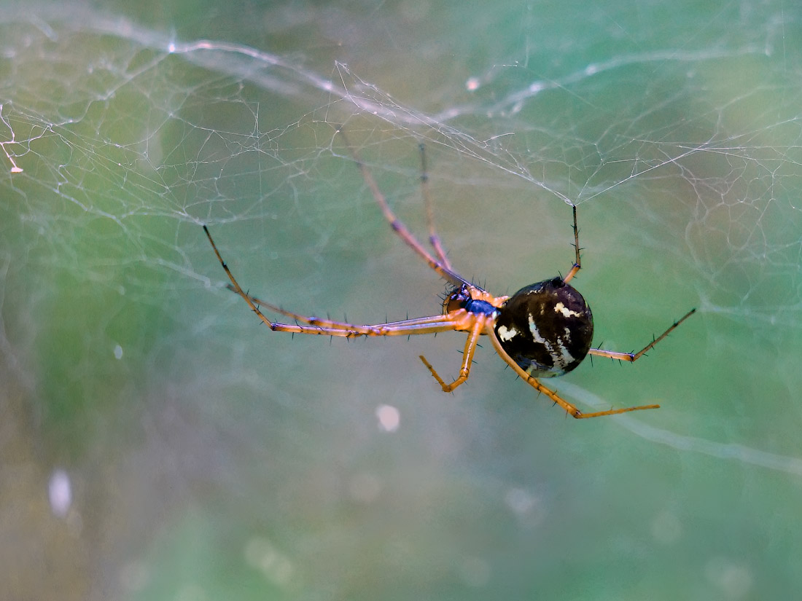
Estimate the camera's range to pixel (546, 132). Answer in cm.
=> around 4.5 centimetres
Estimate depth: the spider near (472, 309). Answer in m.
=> around 0.037 metres
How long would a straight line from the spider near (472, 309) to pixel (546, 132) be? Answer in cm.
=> around 1.3 centimetres
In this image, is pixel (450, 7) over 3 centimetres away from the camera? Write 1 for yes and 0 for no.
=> 1
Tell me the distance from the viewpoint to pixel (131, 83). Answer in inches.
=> around 1.8 inches
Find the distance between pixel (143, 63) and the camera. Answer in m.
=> around 0.047 metres
